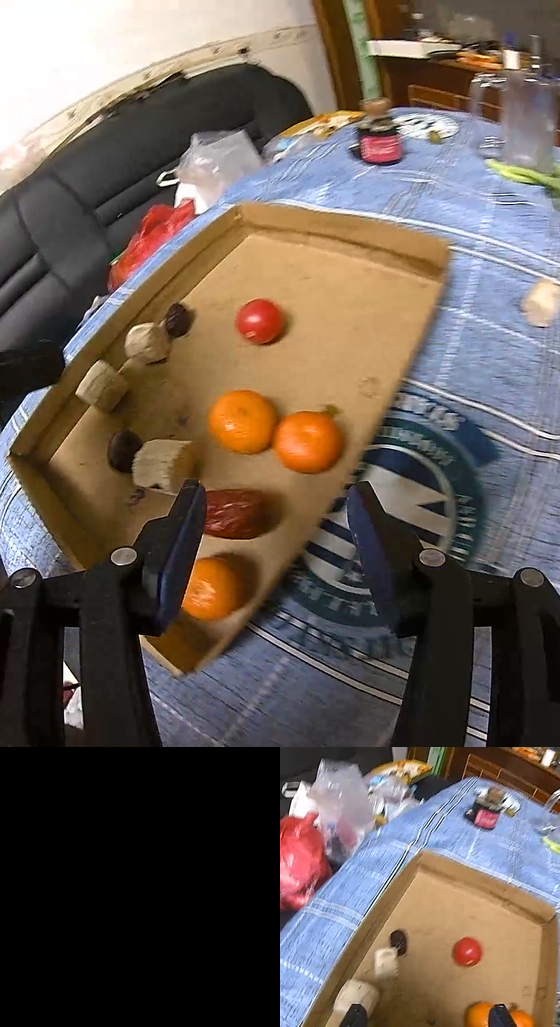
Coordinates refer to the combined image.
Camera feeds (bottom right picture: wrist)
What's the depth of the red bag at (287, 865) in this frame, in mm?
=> 574 mm.
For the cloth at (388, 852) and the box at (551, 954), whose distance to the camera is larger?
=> The cloth.
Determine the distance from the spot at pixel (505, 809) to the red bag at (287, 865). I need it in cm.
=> 55.0 cm.
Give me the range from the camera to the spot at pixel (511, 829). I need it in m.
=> 0.513 m.
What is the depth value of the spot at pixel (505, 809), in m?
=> 0.561 m.
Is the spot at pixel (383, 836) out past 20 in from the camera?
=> Nope.
